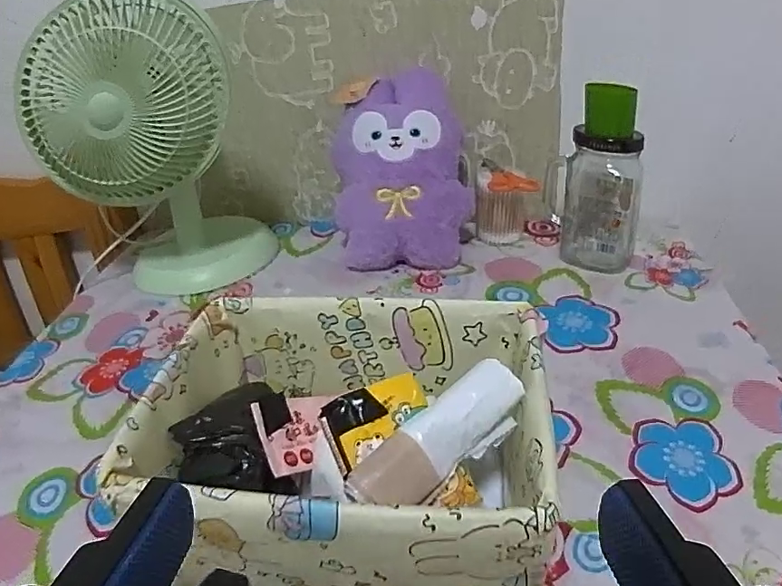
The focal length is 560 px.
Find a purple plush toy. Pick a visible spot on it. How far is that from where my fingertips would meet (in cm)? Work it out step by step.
Where the fingertips would meet: pixel (399, 487), depth ~ 12.9 cm
Purple plush toy: pixel (400, 205), depth ~ 53.5 cm
Forward = object depth - fingertip depth = 53.5 - 12.9 = 40.6 cm
Right of the fingertips ~ 0.5 cm
Down from the fingertips ~ -16.2 cm
Distance = sqrt(forward**2 + right**2 + down**2) = sqrt(40.6**2 + 0.5**2 + (-16.2)**2) = 43.7 cm
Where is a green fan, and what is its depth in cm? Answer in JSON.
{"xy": [124, 70], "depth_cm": 39.0}
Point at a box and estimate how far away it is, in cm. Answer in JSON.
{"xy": [391, 565], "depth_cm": 20.9}
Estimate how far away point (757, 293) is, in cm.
68.2
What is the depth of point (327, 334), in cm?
33.0
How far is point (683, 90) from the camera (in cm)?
55.5
